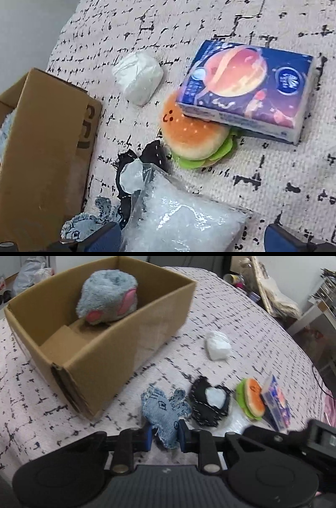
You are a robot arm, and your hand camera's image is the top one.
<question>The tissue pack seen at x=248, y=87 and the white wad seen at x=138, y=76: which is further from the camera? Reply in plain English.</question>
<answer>Probably the white wad.</answer>
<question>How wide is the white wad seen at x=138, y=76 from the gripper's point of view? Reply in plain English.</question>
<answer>Around 1.7in, I'd say.</answer>
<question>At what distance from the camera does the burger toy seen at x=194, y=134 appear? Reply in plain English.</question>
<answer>I'd say 6.8in.</answer>
